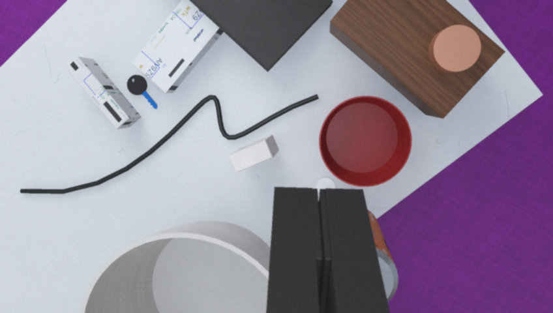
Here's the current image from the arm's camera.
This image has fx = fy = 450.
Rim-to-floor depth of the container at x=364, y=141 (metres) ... 0.038 meters
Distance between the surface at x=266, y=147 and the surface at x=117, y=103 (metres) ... 0.161 meters
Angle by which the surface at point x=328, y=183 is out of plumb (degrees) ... 90 degrees
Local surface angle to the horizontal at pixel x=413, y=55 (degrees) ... 0 degrees
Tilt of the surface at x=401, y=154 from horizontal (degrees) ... 81 degrees
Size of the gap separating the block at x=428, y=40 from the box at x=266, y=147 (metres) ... 0.115 meters
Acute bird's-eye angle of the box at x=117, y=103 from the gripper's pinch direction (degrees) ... 49 degrees
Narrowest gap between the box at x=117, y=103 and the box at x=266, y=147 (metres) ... 0.110 meters
